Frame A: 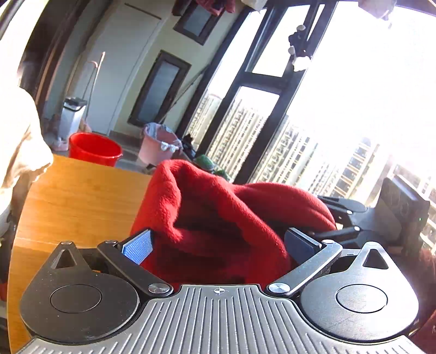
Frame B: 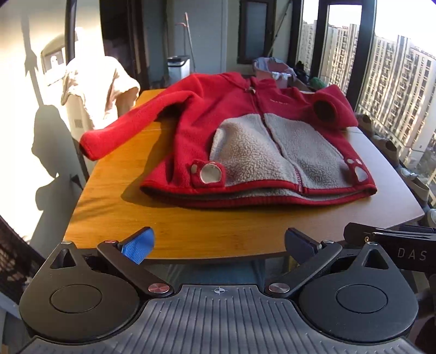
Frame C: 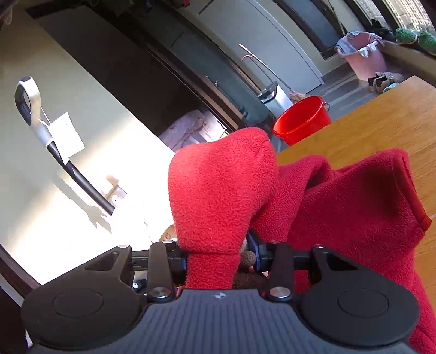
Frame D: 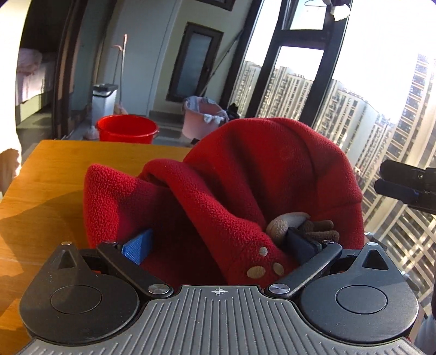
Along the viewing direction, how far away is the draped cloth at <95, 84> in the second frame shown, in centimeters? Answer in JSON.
{"result_cm": 35}

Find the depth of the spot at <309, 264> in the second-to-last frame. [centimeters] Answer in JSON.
{"result_cm": 8}

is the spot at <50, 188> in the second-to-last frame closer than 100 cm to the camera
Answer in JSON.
{"result": true}

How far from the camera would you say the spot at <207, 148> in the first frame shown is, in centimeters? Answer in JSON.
{"result_cm": 209}

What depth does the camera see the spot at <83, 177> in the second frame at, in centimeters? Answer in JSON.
{"result_cm": 65}

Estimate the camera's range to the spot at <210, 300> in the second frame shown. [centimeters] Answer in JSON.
{"result_cm": 6}

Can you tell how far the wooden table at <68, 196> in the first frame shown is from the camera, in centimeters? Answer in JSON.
{"result_cm": 28}

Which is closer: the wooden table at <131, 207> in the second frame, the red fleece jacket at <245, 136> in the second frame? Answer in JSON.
{"result": "wooden table"}

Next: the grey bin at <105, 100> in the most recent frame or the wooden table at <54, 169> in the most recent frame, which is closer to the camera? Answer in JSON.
{"result": "wooden table"}

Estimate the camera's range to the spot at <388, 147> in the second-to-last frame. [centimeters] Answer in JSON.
{"result_cm": 20}

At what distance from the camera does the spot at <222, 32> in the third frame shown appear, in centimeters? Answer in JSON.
{"result_cm": 183}

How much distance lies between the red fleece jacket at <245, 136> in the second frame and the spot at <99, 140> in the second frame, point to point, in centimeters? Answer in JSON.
{"result_cm": 25}

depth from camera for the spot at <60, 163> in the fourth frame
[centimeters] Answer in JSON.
{"result_cm": 25}

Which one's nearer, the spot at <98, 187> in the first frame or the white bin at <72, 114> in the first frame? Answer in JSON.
{"result": "spot at <98, 187> in the first frame"}

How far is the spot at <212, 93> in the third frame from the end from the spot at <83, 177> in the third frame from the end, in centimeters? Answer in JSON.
{"result_cm": 56}

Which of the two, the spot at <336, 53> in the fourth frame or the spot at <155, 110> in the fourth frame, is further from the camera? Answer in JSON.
{"result": "spot at <155, 110> in the fourth frame"}

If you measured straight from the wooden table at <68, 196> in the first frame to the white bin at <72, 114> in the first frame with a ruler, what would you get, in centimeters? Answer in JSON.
{"result_cm": 161}

